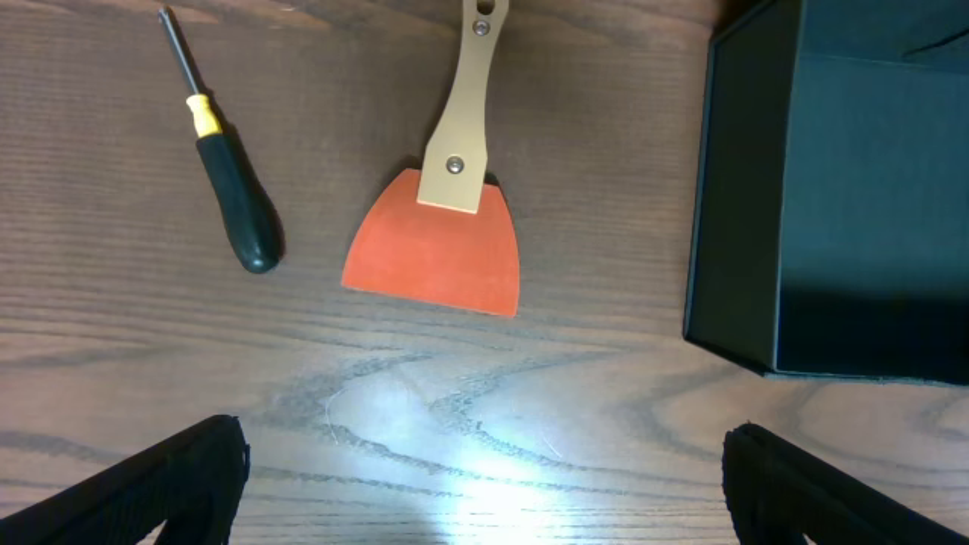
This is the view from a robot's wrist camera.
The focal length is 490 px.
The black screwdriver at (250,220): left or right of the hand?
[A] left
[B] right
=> A
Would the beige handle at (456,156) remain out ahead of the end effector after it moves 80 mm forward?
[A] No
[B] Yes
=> B
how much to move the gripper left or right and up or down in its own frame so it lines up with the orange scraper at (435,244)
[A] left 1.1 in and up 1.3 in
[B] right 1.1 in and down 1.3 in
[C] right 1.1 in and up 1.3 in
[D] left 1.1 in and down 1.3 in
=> D
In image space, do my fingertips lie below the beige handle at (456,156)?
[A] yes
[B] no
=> A
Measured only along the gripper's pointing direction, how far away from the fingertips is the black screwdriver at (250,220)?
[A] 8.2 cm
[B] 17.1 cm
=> B
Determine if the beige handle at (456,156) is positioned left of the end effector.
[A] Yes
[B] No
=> A
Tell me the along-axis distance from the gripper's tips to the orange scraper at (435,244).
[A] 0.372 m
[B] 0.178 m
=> B
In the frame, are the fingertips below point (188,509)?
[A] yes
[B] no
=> B
